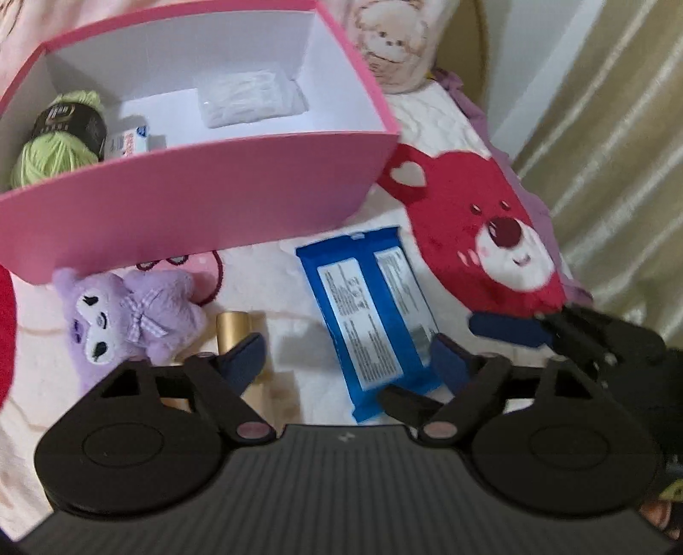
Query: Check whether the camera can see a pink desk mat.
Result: no
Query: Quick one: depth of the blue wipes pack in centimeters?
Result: 21.5
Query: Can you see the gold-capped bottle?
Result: yes
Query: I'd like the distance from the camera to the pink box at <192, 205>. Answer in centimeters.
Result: 16.1
